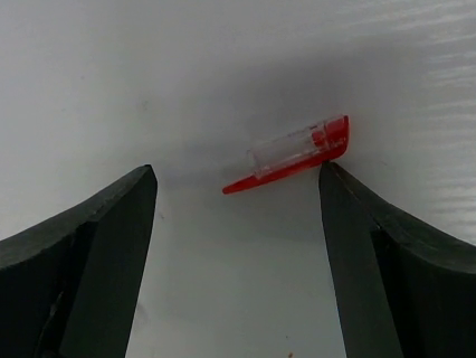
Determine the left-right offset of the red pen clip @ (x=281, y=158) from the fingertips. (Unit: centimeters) 1.5 centimeters right
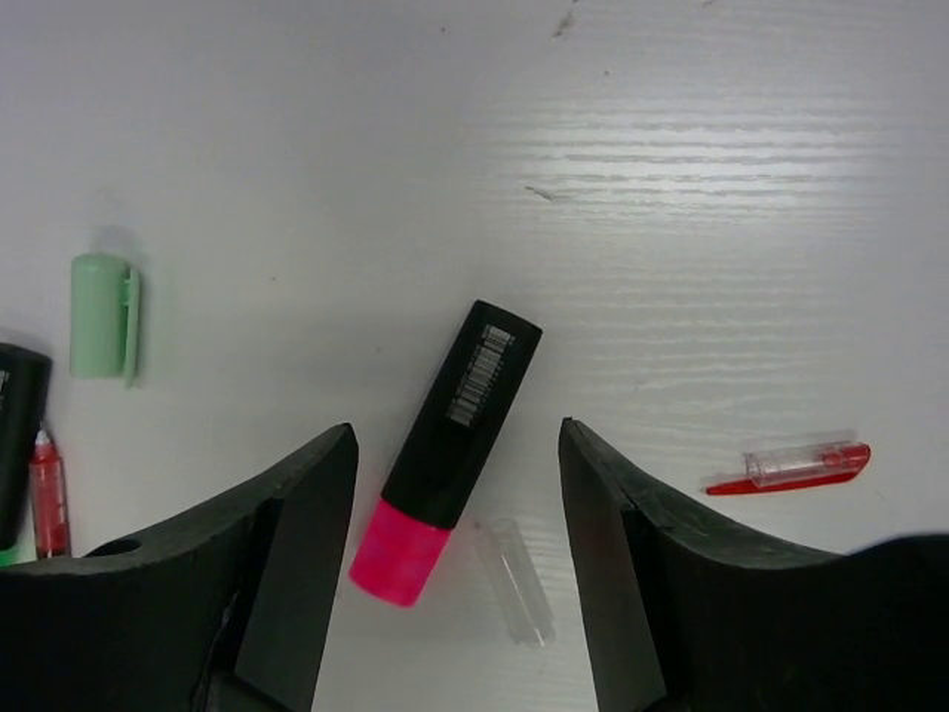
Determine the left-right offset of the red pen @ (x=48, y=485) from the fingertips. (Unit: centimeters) 15.2 centimeters left
